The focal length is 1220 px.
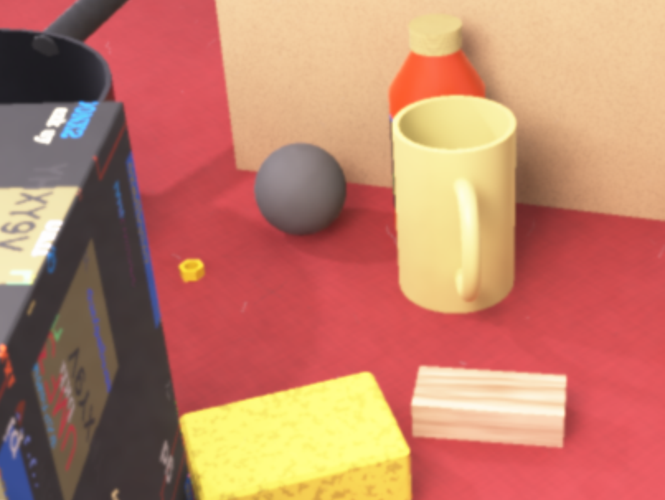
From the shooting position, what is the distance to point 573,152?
740mm

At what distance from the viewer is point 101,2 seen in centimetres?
78.6

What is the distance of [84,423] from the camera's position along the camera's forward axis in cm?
39.2

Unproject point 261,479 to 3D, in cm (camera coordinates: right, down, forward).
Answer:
(-3.0, 9.8, 52.4)

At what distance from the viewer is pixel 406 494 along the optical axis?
545mm

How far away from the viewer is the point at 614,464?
1.871ft

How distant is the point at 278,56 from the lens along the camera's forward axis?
0.775 metres

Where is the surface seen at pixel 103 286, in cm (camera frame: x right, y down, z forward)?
(-7.7, 1.2, 41.4)

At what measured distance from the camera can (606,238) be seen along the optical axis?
0.732 meters

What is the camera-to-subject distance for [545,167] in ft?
2.468

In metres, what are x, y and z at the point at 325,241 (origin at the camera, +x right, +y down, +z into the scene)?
(-0.004, -0.005, 0.750)

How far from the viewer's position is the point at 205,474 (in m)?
0.529
